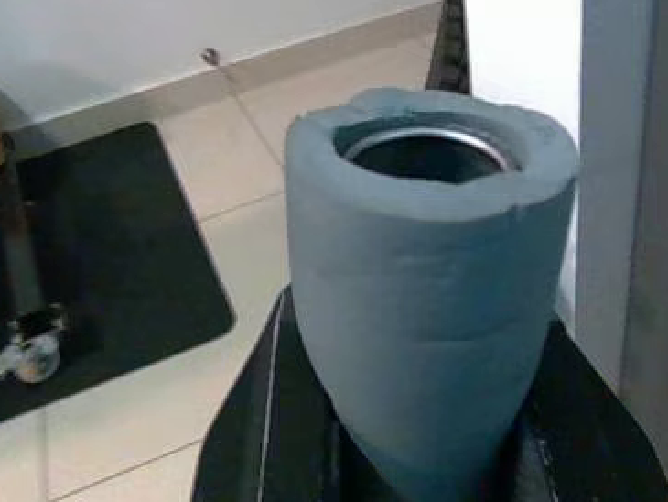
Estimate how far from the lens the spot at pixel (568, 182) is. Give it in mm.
61 millimetres
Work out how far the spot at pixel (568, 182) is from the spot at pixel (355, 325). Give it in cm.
2 centimetres
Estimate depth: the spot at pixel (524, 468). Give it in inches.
3 inches
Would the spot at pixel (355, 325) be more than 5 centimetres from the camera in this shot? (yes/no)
yes
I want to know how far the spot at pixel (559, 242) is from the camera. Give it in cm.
6 centimetres
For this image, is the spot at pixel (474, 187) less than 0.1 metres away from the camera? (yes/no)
yes
